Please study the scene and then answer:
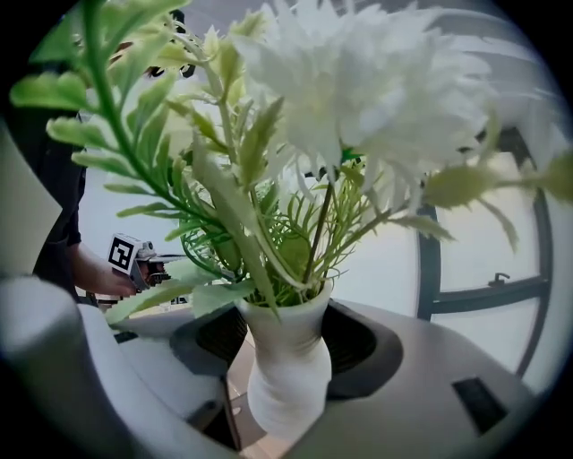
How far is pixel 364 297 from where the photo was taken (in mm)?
669

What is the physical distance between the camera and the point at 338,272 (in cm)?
77.4

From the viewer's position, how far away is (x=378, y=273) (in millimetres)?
643

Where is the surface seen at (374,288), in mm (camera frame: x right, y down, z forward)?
(494, 320, 643)

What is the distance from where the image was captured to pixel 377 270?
64.9cm

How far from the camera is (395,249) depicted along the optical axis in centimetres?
60.2

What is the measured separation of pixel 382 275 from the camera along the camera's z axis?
0.626m

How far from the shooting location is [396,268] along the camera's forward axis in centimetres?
58.6

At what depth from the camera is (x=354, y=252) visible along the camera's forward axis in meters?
0.740

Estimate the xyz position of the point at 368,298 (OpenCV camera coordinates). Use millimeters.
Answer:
(469, 383, 655)

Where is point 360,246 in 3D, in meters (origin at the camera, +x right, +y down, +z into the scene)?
(0.433, 0.089, 0.729)

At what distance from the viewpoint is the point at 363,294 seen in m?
0.679

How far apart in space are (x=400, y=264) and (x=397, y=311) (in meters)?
0.262
